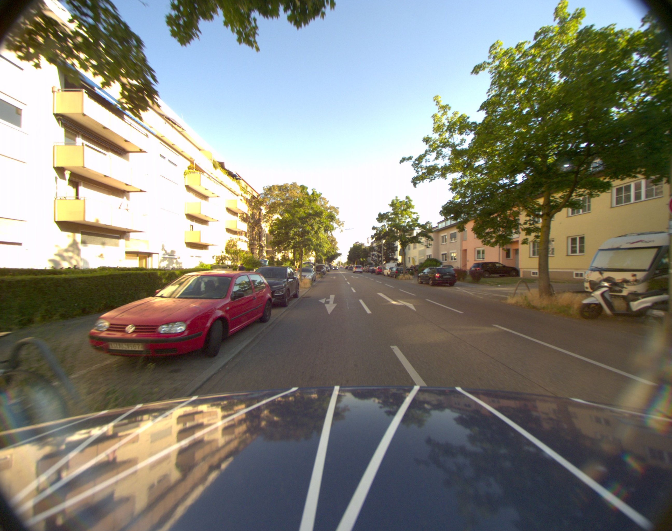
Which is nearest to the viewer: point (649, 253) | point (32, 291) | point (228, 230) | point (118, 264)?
point (32, 291)

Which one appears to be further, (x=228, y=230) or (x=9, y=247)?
(x=228, y=230)

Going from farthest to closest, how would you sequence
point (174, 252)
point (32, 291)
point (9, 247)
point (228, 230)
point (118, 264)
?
point (228, 230), point (174, 252), point (118, 264), point (9, 247), point (32, 291)

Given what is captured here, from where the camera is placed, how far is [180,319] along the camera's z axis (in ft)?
12.4

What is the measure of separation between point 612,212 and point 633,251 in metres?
9.77

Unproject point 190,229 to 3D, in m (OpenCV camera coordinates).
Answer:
(-14.72, -3.86, 23.71)

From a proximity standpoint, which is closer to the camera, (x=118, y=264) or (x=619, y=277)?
(x=619, y=277)

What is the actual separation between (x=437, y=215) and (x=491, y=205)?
3.02m

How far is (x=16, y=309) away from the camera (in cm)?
508

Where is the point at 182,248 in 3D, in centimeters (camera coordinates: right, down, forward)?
(-1445, -183, 2208)

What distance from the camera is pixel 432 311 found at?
8.45m

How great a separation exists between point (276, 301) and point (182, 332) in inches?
191

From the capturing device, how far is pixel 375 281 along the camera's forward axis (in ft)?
75.4

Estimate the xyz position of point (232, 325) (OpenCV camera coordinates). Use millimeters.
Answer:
(-2030, 1097, 4564)

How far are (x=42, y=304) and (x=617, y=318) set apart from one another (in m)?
14.3

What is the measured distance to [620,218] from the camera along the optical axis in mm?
15364

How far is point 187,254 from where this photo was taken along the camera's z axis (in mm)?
22727

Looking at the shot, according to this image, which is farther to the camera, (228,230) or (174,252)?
(228,230)

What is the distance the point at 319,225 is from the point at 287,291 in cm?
1024

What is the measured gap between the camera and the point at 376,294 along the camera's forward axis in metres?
12.7

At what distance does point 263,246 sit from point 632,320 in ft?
134

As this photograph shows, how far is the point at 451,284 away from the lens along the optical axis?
16776 millimetres

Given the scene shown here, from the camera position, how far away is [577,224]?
1815 cm
